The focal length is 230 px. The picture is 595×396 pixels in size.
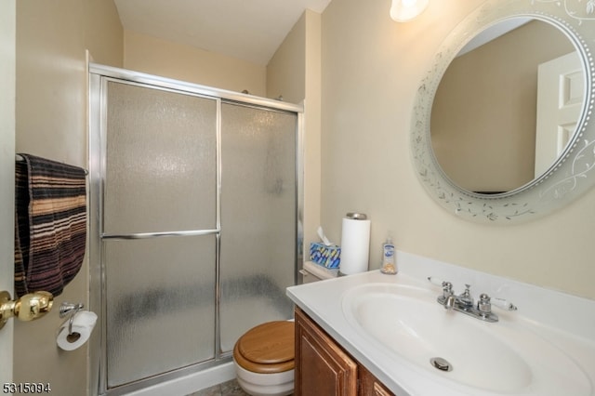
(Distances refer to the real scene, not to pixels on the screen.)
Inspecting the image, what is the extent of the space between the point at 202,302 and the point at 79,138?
115 cm

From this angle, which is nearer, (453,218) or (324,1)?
(453,218)

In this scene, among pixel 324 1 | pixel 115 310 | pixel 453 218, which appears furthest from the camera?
pixel 324 1

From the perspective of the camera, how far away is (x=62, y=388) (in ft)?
3.22

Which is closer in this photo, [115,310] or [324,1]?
[115,310]

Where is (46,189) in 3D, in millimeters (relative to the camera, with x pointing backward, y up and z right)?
(-694, 26, -753)

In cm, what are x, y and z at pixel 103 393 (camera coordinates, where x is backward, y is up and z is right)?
(-130, -110, -109)

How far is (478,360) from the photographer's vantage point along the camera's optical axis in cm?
67

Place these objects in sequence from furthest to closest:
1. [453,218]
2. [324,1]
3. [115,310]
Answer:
1. [324,1]
2. [115,310]
3. [453,218]

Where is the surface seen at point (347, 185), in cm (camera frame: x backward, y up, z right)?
(-149, 8, 32)

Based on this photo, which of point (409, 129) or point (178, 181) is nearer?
point (409, 129)

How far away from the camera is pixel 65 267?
0.80 metres

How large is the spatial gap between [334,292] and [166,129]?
133 cm

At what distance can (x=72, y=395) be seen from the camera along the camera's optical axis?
107 cm

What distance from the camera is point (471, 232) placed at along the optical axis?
0.85m

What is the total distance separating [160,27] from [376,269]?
2538 millimetres

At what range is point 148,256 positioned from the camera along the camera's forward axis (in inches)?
54.6

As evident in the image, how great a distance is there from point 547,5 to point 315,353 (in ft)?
4.25

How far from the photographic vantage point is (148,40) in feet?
6.86

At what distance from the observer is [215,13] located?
179cm

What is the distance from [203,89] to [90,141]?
685 millimetres

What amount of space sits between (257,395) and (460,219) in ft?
3.97

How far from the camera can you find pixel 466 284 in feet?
2.71
